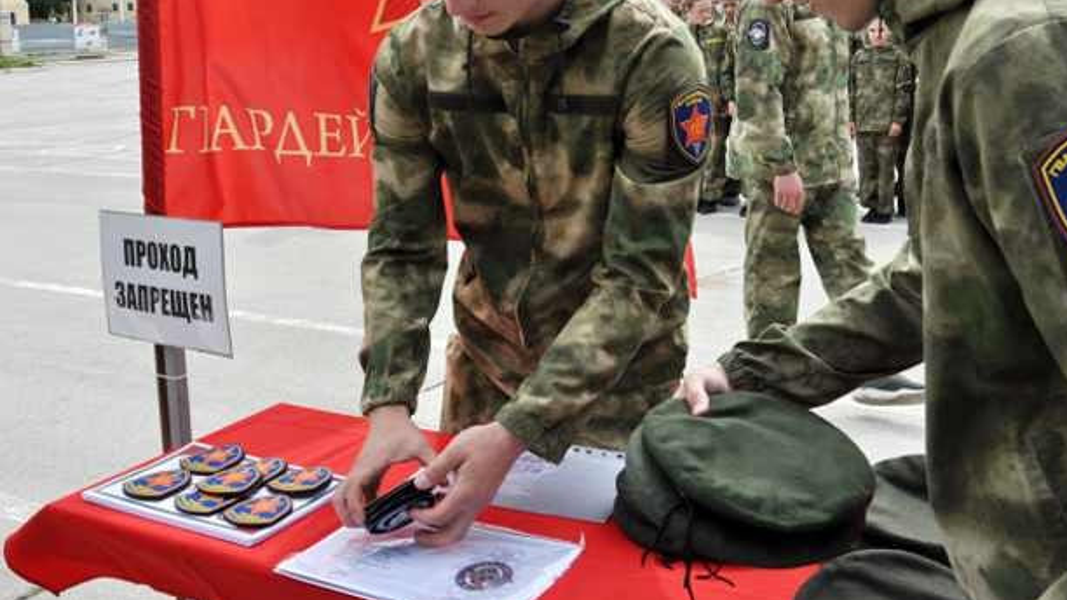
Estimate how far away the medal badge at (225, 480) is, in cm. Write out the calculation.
Edge pixels: (202, 492), (259, 471)
Real span ≈ 8.8 cm
Span in pixels = √((259 - 202)² + (492 - 471)²) = 61 px
Focal length ≈ 1080 px
Distance = focal length · real span / span in pixels = 1080 · 8.8 / 61 = 155.8 cm
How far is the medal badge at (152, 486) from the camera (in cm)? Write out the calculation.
Edge pixels: (122, 492), (191, 478)
Real span ≈ 10.2 cm
Span in pixels = √((191 - 122)² + (492 - 478)²) = 70 px
Distance = focal length · real span / span in pixels = 1080 · 10.2 / 70 = 157.4 cm
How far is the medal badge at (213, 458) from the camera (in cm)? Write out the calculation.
Edge pixels: (180, 461), (245, 458)
Real span ≈ 10.0 cm
Span in pixels = √((245 - 180)² + (461 - 458)²) = 65 px
Distance = focal length · real span / span in pixels = 1080 · 10.0 / 65 = 166.2 cm
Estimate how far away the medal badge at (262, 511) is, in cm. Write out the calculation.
Edge pixels: (223, 518), (293, 506)
Real span ≈ 9.8 cm
Span in pixels = √((293 - 223)² + (518 - 506)²) = 71 px
Distance = focal length · real span / span in pixels = 1080 · 9.8 / 71 = 149.1 cm
